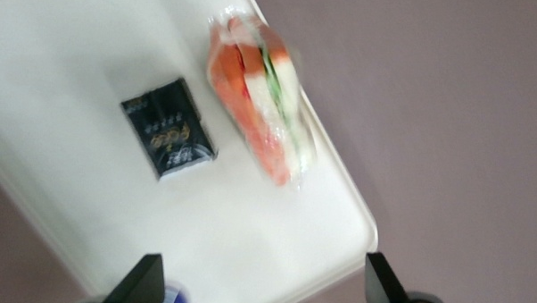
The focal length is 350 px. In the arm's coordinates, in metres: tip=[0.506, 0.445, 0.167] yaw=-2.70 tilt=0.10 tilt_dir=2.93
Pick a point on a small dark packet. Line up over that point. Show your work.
Small dark packet: pixel (163, 115)
Spot straight below the gripper: (265, 173)
Gap right in the picture: about -0.080 m
Gap up in the picture: about 0.049 m
Picture right, in the arm's axes = (cos(yaw), sin(yaw)) = (cos(-2.70), sin(-2.70)) = (-0.904, -0.427)
Picture up, in the arm's axes = (-sin(yaw), cos(yaw)) = (0.427, -0.904)
Move = gap right * picture right + gap up * picture up = -0.080 * (-0.904, -0.427) + 0.049 * (0.427, -0.904) = (0.093, -0.010) m
New position = tip + move = (0.506, 0.445) + (0.093, -0.010) = (0.599, 0.435) m
Length of the move = sqrt(0.093^2 + (-0.010)^2) = 0.094 m
Lined up before the move (within 0.02 m)? 0.094 >= 0.02, so no
